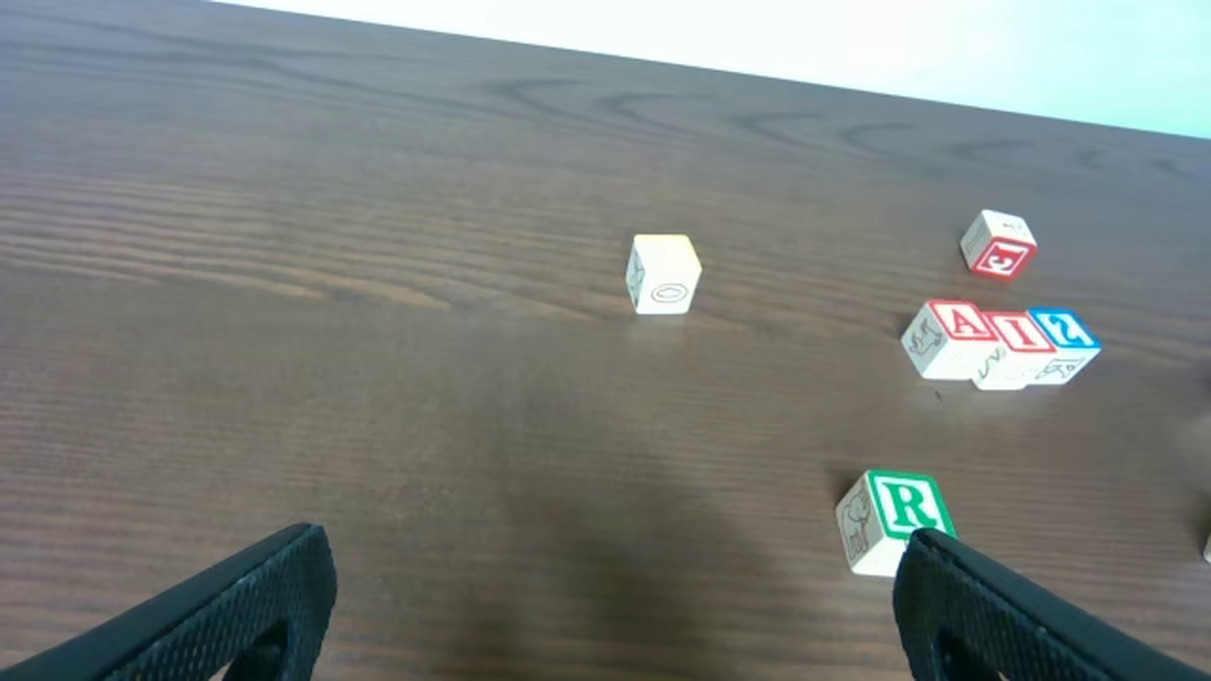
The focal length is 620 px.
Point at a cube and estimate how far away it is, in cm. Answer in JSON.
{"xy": [998, 246], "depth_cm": 38.9}
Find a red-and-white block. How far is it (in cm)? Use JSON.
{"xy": [1018, 358], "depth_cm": 31.3}
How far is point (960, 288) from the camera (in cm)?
39.0
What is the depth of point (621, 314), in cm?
32.5
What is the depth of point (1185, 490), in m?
0.301
